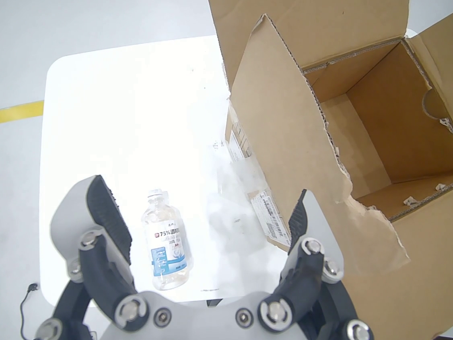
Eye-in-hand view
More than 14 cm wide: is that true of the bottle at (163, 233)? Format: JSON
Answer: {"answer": false}
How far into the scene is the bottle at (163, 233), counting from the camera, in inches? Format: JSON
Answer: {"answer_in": 13.3}
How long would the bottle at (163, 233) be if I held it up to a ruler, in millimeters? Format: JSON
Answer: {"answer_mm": 177}
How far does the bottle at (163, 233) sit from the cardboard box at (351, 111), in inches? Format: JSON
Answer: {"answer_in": 19.2}
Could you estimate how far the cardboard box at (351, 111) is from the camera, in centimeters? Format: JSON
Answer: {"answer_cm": 42.5}
